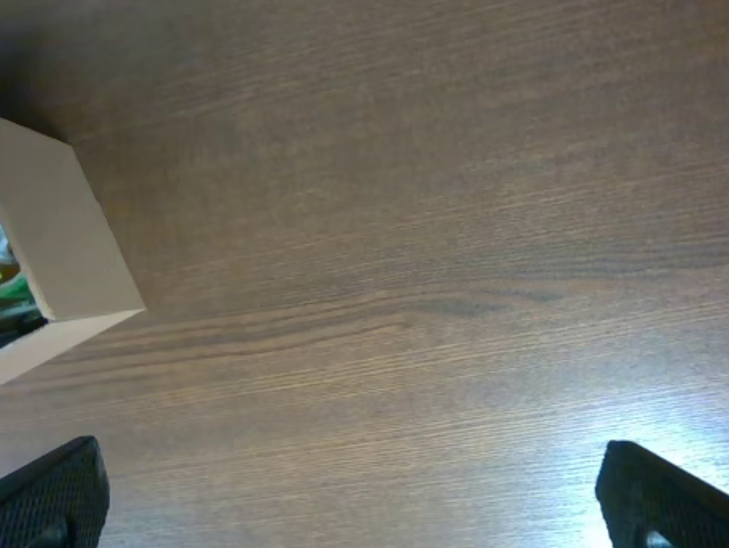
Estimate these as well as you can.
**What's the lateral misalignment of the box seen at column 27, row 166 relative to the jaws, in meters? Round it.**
That's 0.21 meters left.

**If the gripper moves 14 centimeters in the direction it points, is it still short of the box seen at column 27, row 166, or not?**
yes

